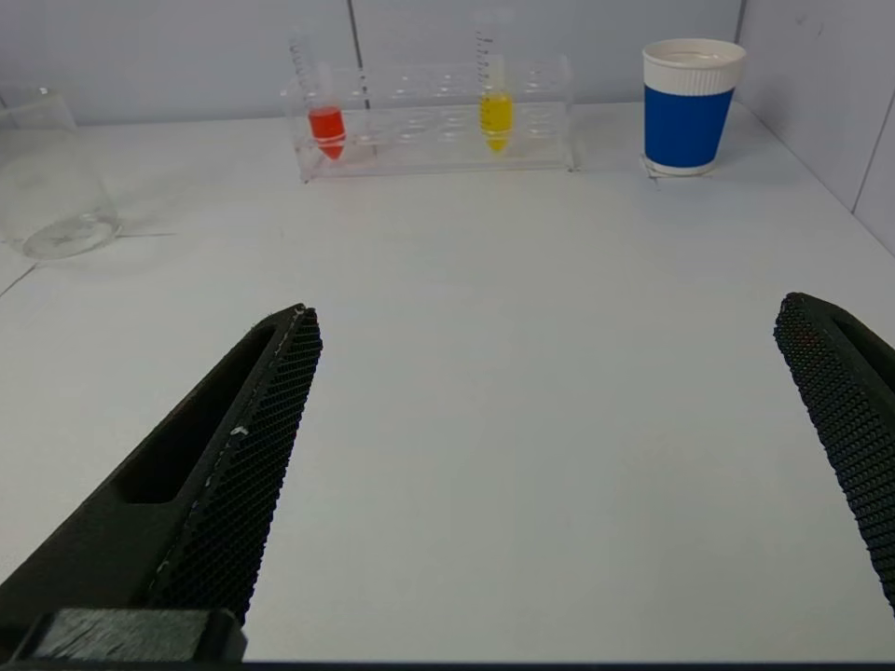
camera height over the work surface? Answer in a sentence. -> The camera is 0.213 m above the work surface.
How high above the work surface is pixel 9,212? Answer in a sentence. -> Relative to the work surface, the height of pixel 9,212 is 0.039 m.
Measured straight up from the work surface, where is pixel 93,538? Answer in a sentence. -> Relative to the work surface, the height of pixel 93,538 is 0.152 m.
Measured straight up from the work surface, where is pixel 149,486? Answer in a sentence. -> Measured up from the work surface, pixel 149,486 is at 0.148 m.
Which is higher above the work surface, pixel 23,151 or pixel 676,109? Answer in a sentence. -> The one that's higher is pixel 23,151.
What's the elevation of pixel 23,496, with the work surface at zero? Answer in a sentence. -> Relative to the work surface, the height of pixel 23,496 is 0.000 m.
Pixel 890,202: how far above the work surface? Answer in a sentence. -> Relative to the work surface, the height of pixel 890,202 is 0.026 m.
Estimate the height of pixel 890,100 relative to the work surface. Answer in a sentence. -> Pixel 890,100 is 0.081 m above the work surface.
